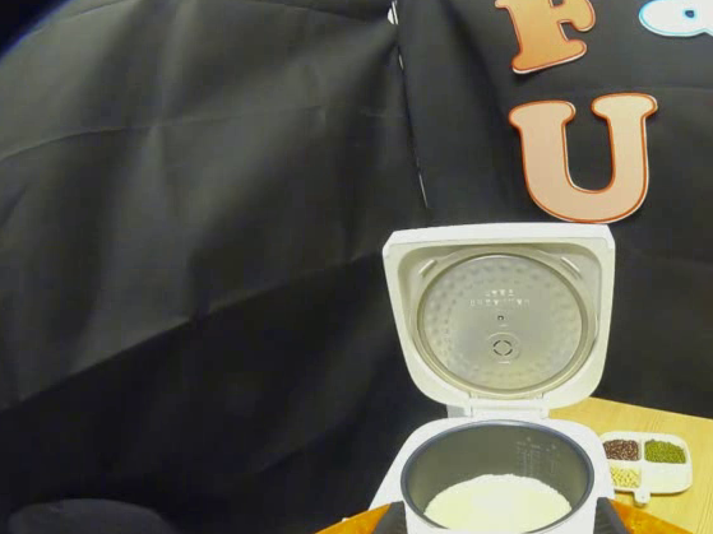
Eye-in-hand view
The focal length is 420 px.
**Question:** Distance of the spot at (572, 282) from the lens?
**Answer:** From the lens, the spot at (572, 282) is about 358 millimetres away.

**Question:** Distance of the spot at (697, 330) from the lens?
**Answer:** From the lens, the spot at (697, 330) is about 541 millimetres away.

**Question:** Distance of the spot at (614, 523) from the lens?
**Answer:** From the lens, the spot at (614, 523) is about 84 millimetres away.

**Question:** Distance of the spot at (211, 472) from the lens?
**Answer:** From the lens, the spot at (211, 472) is about 680 millimetres away.

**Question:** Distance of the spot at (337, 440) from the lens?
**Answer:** From the lens, the spot at (337, 440) is about 916 millimetres away.

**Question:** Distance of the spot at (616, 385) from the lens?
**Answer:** From the lens, the spot at (616, 385) is about 701 millimetres away.

